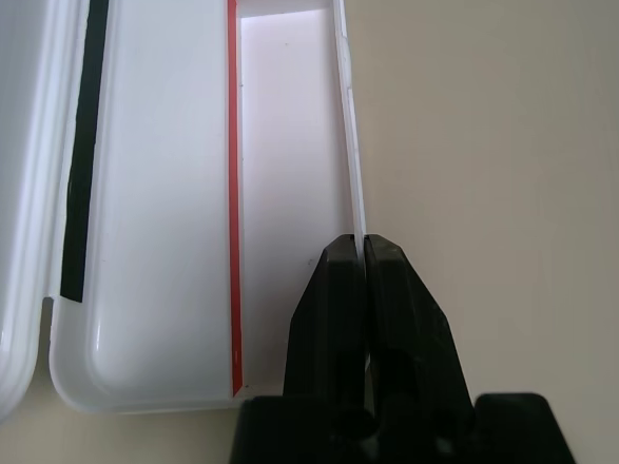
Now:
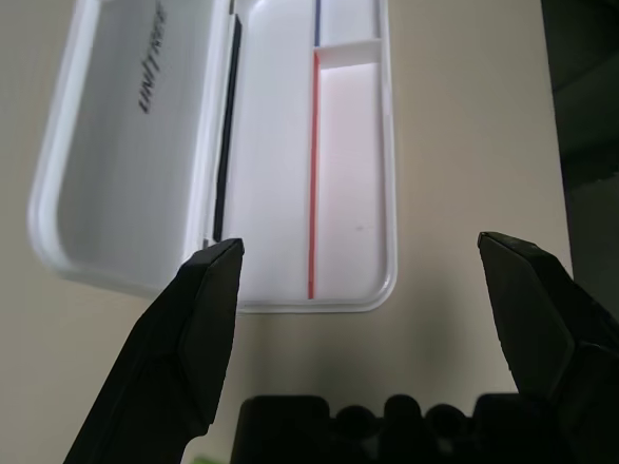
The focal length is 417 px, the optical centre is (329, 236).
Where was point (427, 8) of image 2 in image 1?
[612, 27]
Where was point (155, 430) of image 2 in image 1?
on the gripper
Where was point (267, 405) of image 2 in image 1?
on the gripper
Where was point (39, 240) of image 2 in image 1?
out of view
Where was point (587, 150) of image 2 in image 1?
out of view
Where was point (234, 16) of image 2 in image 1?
out of view
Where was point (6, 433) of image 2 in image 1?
out of view
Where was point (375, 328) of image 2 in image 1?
out of view
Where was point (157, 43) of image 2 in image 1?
out of view
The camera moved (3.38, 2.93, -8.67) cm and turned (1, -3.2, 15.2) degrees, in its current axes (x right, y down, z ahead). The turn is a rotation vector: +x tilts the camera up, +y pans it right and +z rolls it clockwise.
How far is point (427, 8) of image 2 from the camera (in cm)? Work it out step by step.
Same point in image 1: (612, 27)
Lens distortion: small
With the camera's turn undone = (612, 27) rotated by (-1, 3.2, -15.2) degrees = (577, -43)
Shift in x = 577 - 427 = 150 px
Pixels from centre = 577 - 329 = 248 px
Depth = (focal length × move right - pixels from centre × move ahead) / shift = (417 × 3.38 - 248 × (-8.67)) / 150 = (1409.46 - (-2150.16)) / 150 = 3559.62 / 150 = 23.7 cm
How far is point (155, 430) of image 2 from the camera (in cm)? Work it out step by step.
Same point in image 1: it moves with the camera, so can't triangulate
Depth ≈ 7.6 cm
